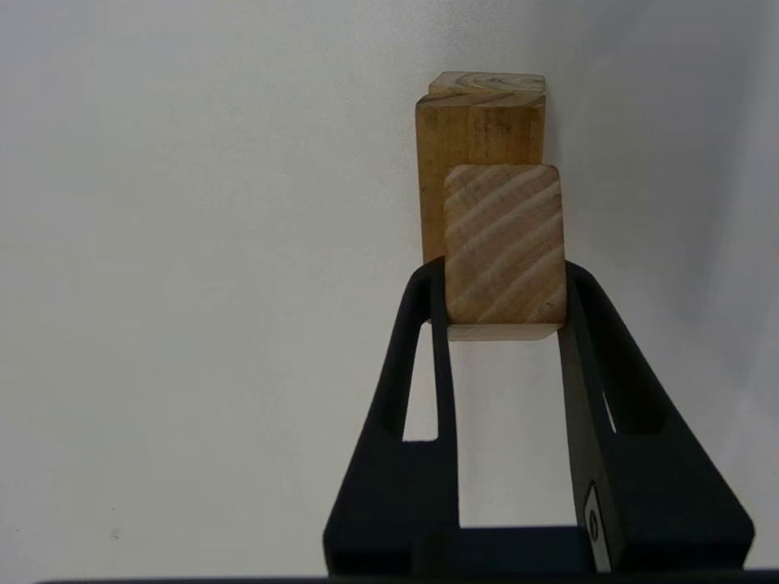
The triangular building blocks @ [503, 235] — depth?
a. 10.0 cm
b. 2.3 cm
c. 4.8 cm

a. 10.0 cm

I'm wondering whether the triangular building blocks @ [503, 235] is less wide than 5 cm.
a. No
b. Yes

b. Yes

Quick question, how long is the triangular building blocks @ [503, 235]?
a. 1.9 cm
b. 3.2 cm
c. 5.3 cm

b. 3.2 cm

